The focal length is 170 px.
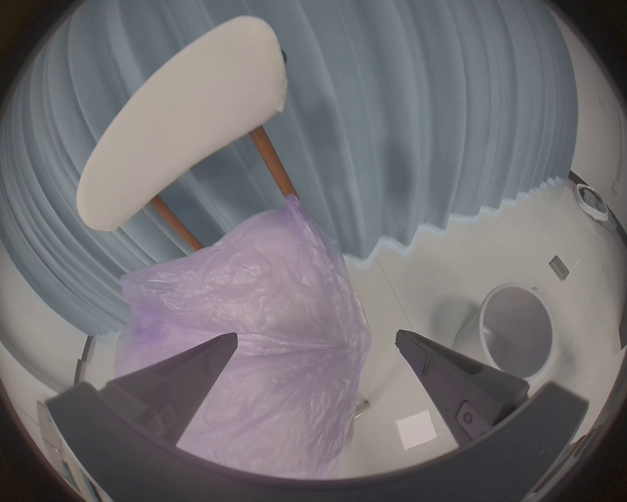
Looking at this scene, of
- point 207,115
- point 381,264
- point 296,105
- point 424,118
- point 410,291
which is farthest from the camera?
point 381,264

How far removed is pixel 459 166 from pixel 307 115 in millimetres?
538

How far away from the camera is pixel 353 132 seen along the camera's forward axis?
37.6 centimetres

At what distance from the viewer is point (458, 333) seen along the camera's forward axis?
16.26 inches

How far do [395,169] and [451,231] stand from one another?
1.550ft

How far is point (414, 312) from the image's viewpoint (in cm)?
52.3

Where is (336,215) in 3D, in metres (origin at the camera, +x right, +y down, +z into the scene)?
(0.087, -0.130, 0.609)

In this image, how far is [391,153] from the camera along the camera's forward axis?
0.46 metres

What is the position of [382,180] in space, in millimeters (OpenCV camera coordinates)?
(246, -250, 549)

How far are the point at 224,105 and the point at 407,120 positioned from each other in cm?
43.7

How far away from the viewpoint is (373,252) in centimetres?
75.8

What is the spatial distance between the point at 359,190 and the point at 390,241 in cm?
38.9

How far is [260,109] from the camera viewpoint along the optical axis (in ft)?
0.55

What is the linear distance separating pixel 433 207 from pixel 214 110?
0.81m

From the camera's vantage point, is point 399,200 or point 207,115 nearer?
point 207,115

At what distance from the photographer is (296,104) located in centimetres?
33.2

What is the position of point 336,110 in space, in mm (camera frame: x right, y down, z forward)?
(53, -319, 317)

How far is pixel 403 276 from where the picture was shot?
62.9 cm

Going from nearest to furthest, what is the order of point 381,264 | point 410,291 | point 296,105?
1. point 296,105
2. point 410,291
3. point 381,264

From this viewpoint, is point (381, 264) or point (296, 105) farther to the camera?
point (381, 264)

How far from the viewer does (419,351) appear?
0.07 meters

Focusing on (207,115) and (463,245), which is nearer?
(207,115)

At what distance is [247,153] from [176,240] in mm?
339
